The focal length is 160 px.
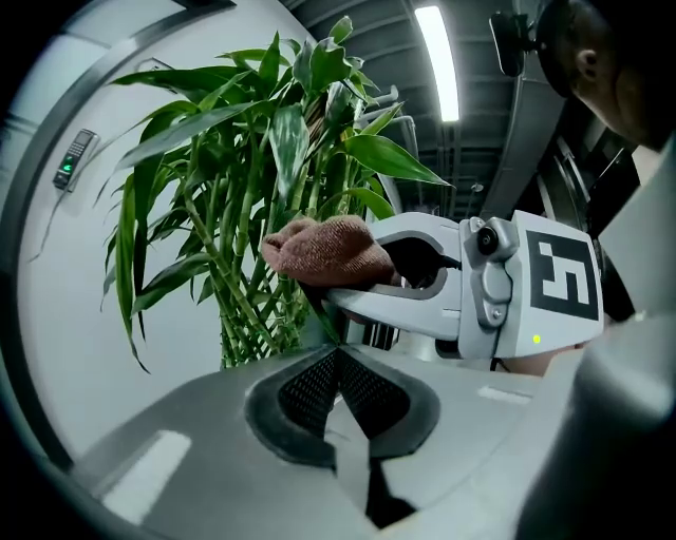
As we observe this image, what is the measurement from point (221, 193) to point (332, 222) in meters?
0.294

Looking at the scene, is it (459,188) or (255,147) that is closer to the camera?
(255,147)

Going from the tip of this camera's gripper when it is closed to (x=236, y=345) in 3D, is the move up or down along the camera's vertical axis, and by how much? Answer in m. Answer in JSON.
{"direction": "down", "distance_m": 0.096}

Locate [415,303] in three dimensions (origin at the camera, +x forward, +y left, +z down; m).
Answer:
(0.098, -0.052, 0.025)

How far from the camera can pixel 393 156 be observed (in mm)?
203

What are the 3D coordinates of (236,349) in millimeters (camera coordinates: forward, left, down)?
(251, 192, 158)

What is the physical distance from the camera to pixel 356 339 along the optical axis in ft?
5.970

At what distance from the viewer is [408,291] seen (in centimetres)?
10.3

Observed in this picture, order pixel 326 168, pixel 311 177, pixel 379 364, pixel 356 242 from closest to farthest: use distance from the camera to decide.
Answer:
pixel 379 364, pixel 356 242, pixel 311 177, pixel 326 168

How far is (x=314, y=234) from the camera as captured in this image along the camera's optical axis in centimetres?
7.9

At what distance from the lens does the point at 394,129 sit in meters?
1.698

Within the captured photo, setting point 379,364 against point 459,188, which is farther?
point 459,188

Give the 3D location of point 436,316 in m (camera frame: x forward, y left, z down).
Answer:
(0.092, -0.065, 0.033)

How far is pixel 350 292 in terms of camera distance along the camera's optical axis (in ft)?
0.355

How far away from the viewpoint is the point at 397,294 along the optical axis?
0.338ft

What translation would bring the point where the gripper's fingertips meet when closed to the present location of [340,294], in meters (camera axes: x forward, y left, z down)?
(0.000, 0.006, -0.034)

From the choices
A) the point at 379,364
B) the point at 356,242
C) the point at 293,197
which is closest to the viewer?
the point at 379,364

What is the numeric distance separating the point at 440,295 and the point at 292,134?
208 mm

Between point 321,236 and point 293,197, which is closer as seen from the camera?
point 321,236

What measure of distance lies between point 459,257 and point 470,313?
41 millimetres

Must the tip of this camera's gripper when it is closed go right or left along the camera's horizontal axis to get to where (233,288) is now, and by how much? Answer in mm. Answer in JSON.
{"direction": "left", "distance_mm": 165}

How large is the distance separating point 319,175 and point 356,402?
0.310 m

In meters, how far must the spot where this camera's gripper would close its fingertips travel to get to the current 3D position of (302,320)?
0.237

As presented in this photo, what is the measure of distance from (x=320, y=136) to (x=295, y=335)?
1.135ft

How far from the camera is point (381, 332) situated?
8.087 feet

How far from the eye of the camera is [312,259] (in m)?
0.081
